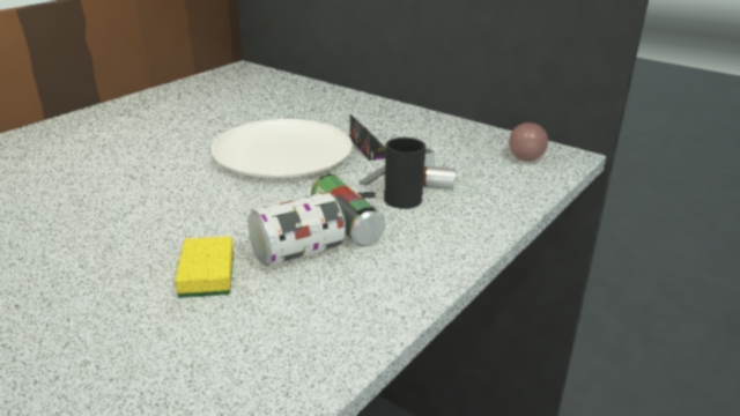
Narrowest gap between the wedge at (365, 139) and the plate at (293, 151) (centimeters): 1.3 cm
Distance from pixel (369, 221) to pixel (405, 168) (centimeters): 12.2 cm
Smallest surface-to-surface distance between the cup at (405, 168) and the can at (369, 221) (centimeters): 5.6 cm
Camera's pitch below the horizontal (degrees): 29 deg
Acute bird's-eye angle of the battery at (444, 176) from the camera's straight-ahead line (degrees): 82 deg
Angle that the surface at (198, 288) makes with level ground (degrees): 89 deg
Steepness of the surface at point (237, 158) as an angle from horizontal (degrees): 2 deg
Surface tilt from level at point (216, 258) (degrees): 0 deg
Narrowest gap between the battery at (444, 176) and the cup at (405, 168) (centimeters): 1.1 cm
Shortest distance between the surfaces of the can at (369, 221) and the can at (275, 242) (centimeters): 0.9 cm
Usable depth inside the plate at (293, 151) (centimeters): 1.7 cm
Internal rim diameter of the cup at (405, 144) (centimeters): 5.2 cm
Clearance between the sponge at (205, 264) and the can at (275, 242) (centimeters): 2.1 cm
